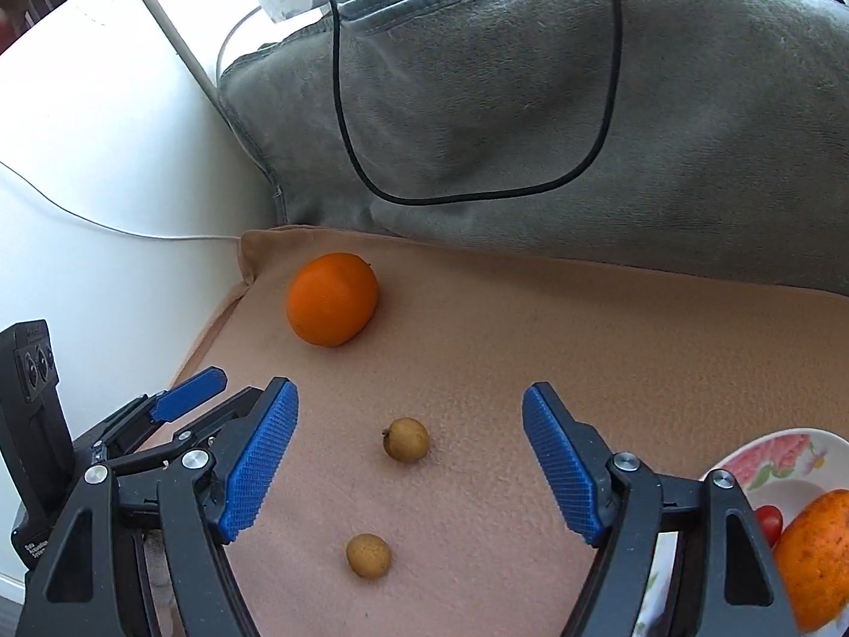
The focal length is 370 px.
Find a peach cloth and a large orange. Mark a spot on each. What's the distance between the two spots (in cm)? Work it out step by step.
Peach cloth: at (681, 369), depth ≈ 16.5 cm
Large orange: at (332, 298), depth ≈ 25.9 cm
Gap across the image ≈ 21.1 cm
Depth gap = 25.9 − 16.5 = 9.4 cm
Distance = √(gap across the image² + depth gap²) = √(21.1² + 9.4²) = 23.1 cm
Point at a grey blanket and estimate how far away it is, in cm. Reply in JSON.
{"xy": [496, 72], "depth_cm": 15.4}
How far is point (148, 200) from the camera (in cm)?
28.3
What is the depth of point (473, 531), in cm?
16.5
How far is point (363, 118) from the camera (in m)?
0.219
